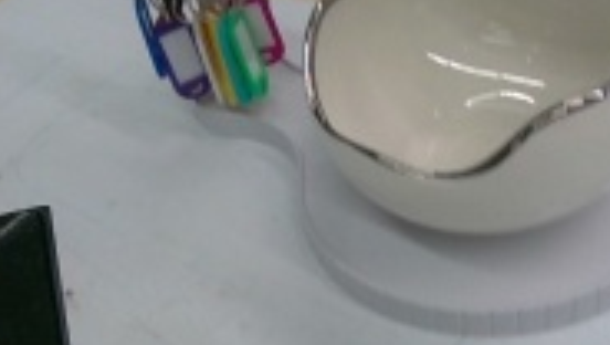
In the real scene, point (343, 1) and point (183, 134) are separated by 14.0 cm, point to point.
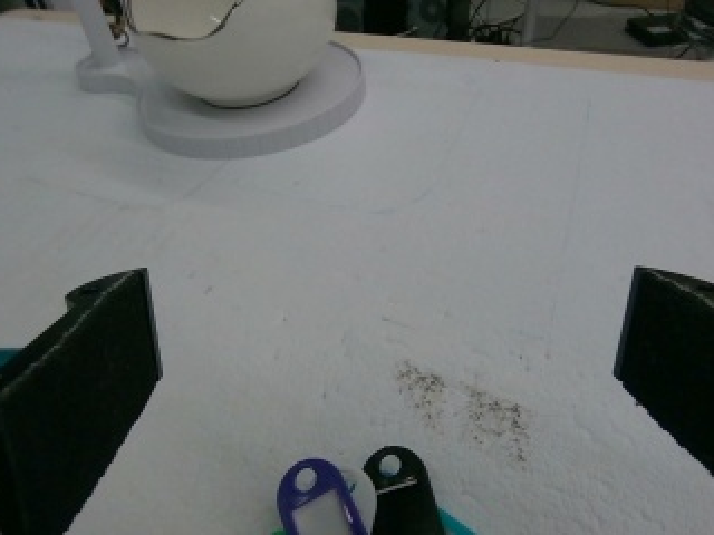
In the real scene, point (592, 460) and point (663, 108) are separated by 25.0 cm, point to point.
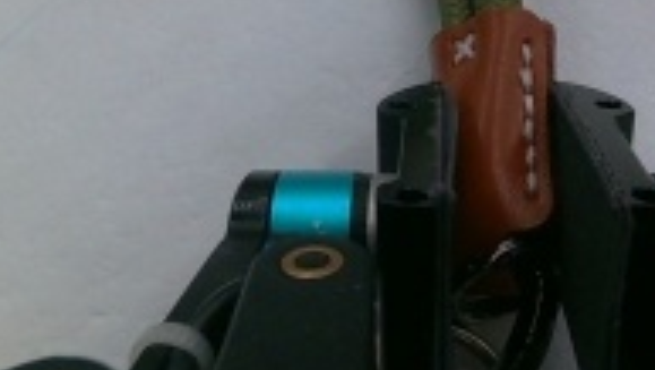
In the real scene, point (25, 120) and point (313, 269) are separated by 8.4 cm, point to point.
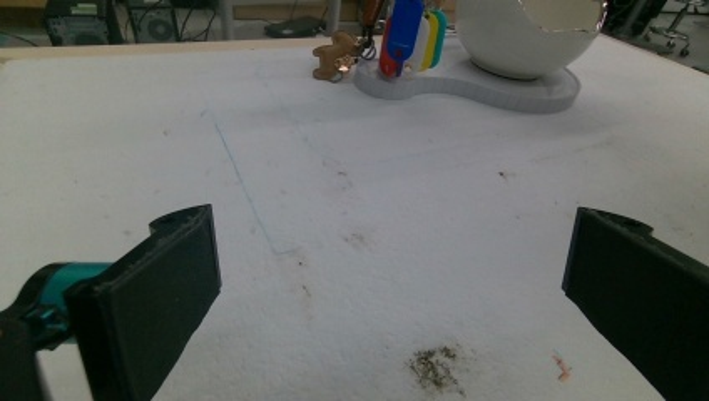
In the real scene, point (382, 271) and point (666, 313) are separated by 12.4 cm, point to point.
